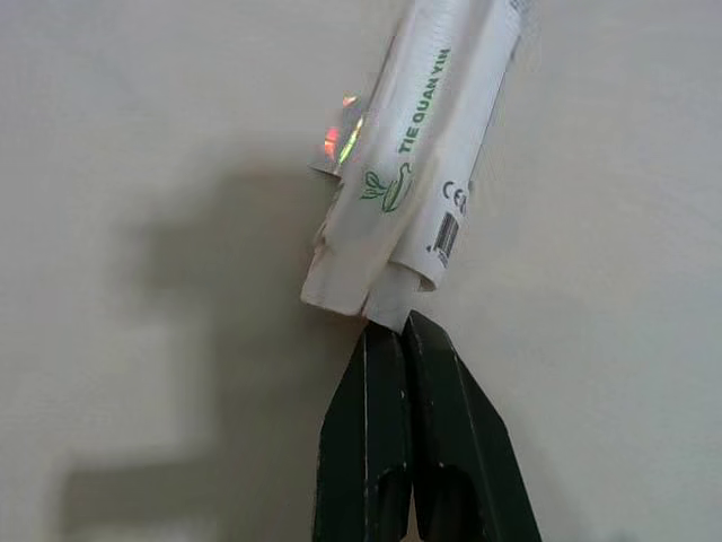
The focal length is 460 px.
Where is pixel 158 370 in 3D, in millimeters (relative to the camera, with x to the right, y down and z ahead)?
(-43, 22, 96)

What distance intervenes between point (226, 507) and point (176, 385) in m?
0.027

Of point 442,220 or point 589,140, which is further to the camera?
point 589,140

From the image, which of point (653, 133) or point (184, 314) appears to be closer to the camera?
point (184, 314)

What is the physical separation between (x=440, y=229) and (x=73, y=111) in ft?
0.293

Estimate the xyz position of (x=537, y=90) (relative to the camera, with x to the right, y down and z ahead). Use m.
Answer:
(0.048, -0.049, 0.126)

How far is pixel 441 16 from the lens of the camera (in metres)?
0.118

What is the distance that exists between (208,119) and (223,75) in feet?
0.043

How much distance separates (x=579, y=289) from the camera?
0.369 ft

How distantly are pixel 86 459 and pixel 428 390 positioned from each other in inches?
2.74

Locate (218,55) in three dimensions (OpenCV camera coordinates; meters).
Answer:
(-0.037, -0.054, 0.116)

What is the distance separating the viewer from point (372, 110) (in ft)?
0.374

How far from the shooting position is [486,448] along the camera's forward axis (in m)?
0.066

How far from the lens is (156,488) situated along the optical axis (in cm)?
9.2

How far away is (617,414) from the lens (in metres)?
0.104

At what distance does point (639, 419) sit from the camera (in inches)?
4.11

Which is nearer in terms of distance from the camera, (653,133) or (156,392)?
(156,392)

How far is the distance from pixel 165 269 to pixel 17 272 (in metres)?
0.029

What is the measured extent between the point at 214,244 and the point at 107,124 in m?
0.038

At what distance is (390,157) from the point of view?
0.347 ft

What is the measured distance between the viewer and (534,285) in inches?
4.34
